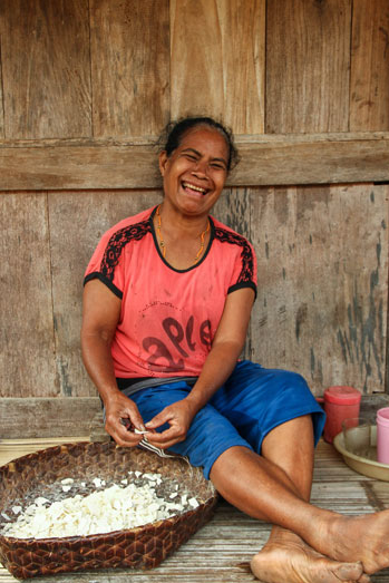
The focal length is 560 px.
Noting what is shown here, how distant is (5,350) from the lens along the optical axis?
2.77 m

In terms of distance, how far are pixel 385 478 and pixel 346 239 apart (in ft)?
3.62

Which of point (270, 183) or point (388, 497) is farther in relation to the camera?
point (270, 183)

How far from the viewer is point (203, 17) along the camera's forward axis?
2534 millimetres

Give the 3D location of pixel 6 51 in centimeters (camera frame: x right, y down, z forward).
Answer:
(-85, -108, 256)

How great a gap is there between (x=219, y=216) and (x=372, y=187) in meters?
0.74

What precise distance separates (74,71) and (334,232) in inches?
55.7

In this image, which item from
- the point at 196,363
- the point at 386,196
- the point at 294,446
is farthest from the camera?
the point at 386,196

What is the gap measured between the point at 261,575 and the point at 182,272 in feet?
3.68

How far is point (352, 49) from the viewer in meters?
2.58

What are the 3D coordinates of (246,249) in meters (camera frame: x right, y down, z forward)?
(0.22, -0.18, 2.36)

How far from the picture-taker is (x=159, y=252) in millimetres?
2242

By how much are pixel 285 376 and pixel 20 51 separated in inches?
72.8

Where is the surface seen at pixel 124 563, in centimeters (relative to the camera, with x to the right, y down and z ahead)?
(-21, 81, 165)

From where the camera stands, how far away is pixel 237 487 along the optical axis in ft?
5.70

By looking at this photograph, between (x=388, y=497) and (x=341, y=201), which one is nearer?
(x=388, y=497)

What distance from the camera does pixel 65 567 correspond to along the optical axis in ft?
5.30

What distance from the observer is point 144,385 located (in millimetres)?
2173

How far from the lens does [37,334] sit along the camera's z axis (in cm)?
276

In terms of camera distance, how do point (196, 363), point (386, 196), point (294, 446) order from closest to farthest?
point (294, 446) → point (196, 363) → point (386, 196)

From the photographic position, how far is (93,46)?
8.40ft

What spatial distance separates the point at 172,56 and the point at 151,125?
1.03ft

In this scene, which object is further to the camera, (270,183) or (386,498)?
(270,183)
